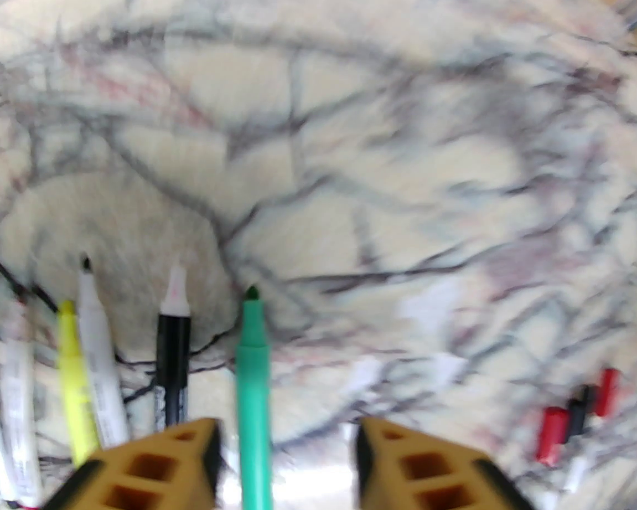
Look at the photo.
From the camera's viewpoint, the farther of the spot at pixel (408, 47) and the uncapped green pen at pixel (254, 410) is the spot at pixel (408, 47).
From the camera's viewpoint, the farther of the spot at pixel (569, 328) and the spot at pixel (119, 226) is the spot at pixel (569, 328).
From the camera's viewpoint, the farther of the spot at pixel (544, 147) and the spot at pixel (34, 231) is the spot at pixel (544, 147).
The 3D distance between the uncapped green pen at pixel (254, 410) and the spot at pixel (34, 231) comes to 13.7 centimetres.
